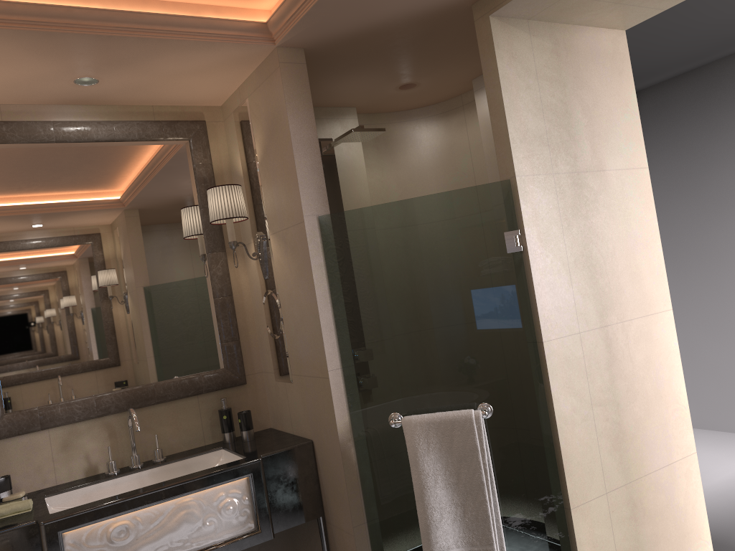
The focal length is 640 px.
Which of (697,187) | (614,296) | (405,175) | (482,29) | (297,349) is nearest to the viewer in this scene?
(482,29)

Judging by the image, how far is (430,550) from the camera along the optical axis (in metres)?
2.38

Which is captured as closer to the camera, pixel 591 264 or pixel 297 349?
pixel 591 264

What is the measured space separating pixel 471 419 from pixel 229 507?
1.02 meters

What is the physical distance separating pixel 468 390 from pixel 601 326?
309cm

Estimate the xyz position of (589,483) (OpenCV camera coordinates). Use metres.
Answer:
(0.85, 0.80, 2.44)

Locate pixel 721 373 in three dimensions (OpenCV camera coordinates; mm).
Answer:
(2600, 719, 4672)

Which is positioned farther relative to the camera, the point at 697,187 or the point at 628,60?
the point at 697,187

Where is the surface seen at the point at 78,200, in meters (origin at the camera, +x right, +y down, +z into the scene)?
(-1.28, -0.33, 2.83)

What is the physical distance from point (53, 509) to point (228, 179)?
1.66 metres

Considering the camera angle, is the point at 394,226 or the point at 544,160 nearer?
the point at 544,160

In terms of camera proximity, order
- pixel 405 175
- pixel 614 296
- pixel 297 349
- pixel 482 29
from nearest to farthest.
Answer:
1. pixel 482 29
2. pixel 614 296
3. pixel 297 349
4. pixel 405 175

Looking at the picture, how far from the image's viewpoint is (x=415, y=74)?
3.23 metres

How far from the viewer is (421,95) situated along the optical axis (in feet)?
11.8

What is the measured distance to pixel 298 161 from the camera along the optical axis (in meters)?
2.58

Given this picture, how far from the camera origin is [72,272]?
2786 mm

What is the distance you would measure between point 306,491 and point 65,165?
1773 mm

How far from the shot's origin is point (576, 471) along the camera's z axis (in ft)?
7.92

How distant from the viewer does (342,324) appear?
5.03 m

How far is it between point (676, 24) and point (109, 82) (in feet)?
9.84

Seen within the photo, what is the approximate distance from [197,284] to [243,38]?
1.17 m

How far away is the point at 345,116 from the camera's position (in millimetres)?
3587

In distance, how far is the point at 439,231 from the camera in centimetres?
593
